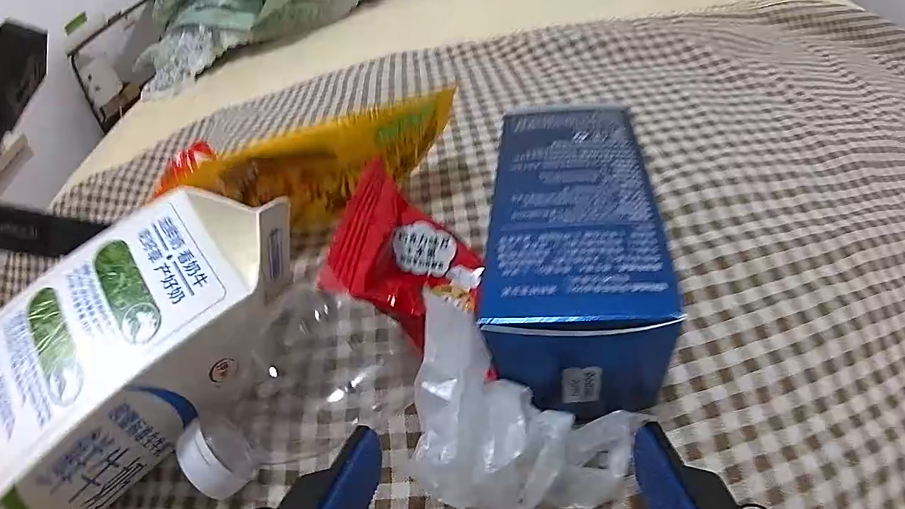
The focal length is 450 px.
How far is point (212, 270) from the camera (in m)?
0.132
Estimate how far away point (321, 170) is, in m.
0.223
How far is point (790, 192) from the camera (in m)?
0.219
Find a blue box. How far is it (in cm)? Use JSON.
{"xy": [581, 314], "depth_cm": 12.4}
